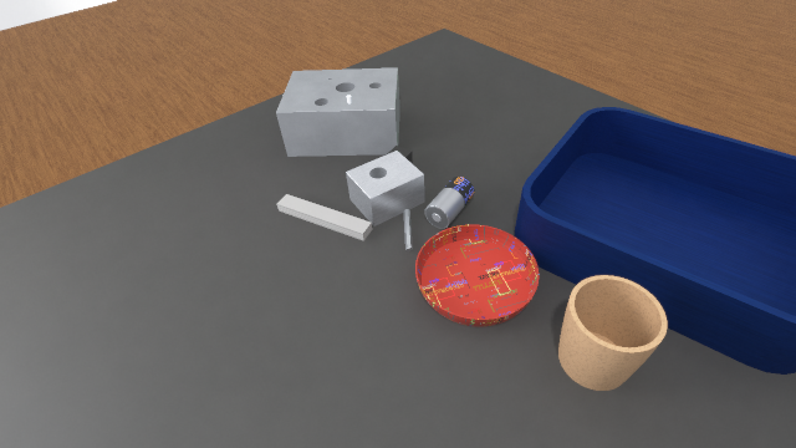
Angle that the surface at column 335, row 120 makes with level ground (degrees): 90°
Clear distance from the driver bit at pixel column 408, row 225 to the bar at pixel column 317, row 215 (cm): 3.8 cm
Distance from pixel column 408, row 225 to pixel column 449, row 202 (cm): 5.5 cm
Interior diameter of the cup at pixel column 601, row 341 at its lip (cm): 6.3 cm
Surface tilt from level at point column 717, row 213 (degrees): 0°
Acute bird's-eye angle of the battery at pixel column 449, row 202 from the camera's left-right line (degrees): 56°
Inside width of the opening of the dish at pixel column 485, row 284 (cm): 12.0 cm
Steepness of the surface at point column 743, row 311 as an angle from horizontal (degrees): 90°
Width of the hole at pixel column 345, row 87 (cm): 2.7 cm
